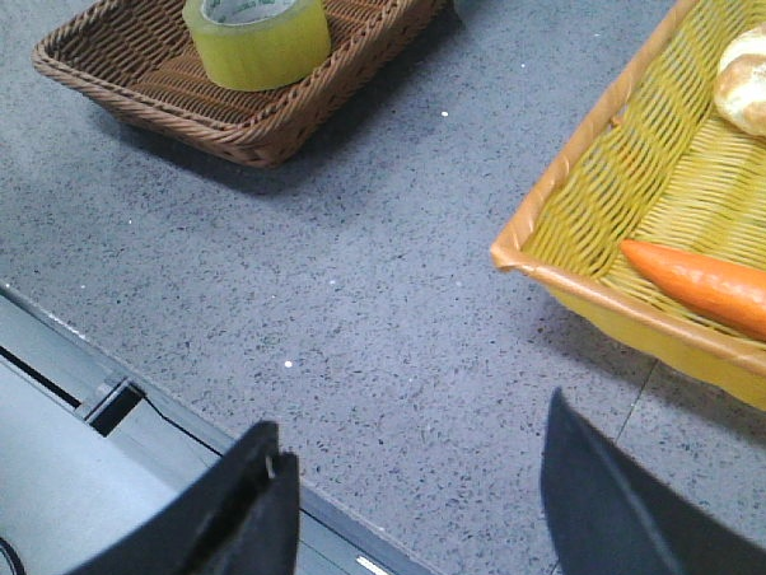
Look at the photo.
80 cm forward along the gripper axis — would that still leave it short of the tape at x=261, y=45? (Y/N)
N.

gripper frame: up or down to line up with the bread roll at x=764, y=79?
Up.

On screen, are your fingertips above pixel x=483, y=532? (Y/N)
Y.

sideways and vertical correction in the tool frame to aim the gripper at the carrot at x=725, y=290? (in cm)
Right by 15.3 cm, then down by 3.8 cm.

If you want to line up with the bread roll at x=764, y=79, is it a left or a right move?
Right.

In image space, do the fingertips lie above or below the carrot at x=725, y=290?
Below.

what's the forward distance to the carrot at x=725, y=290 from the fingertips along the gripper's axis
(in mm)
193 mm.

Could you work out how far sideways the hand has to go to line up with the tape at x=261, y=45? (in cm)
Left by 11.4 cm.

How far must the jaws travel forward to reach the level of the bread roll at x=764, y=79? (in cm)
31.9 cm.

